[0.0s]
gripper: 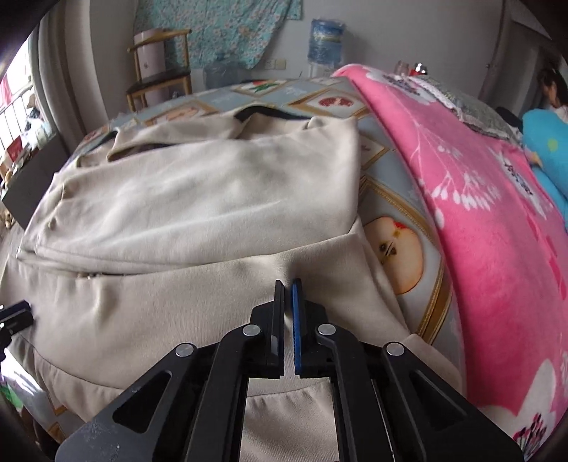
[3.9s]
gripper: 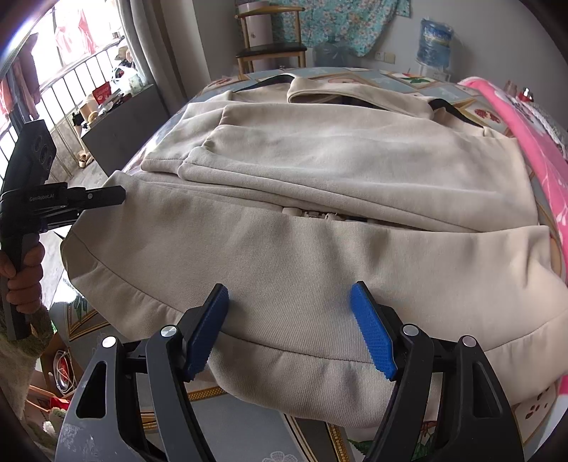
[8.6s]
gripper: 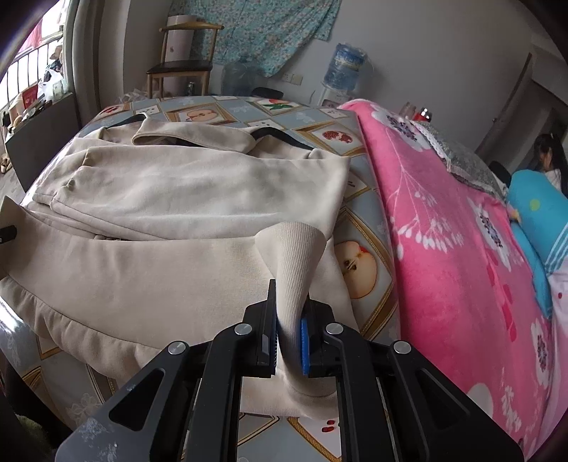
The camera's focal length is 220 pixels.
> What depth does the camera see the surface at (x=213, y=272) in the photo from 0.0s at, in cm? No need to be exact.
13
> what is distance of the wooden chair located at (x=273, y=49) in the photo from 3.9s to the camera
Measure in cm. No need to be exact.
89
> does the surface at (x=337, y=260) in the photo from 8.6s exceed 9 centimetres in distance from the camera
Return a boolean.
true
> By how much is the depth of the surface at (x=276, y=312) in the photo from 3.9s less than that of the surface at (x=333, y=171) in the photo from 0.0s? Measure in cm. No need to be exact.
8
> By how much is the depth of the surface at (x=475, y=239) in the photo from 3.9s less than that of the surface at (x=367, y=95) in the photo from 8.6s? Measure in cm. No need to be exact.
139
